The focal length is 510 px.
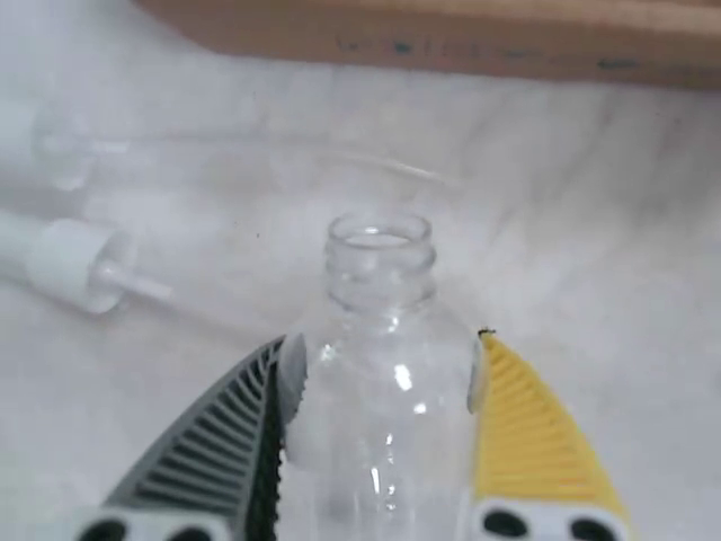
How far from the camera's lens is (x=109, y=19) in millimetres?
128

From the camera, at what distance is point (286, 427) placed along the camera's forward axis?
0.411 ft

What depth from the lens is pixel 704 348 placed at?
144 mm

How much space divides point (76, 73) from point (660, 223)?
156 millimetres

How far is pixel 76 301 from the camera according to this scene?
14.3cm

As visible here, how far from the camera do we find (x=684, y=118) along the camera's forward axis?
4.97 inches

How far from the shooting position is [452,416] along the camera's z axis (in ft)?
0.412

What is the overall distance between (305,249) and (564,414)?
0.076 meters

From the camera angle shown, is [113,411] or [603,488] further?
[113,411]

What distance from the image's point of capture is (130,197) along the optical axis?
14.0 cm

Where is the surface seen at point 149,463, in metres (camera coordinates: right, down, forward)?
(-0.040, 0.039, 0.102)

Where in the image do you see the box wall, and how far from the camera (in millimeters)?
(451, 33), 104 millimeters

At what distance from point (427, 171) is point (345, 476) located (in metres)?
0.079

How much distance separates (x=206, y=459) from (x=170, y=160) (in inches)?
3.02

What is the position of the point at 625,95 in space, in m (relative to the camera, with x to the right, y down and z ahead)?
(0.067, -0.042, 0.125)

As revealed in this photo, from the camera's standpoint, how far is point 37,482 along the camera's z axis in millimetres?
166

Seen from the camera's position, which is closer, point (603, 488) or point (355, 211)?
point (603, 488)
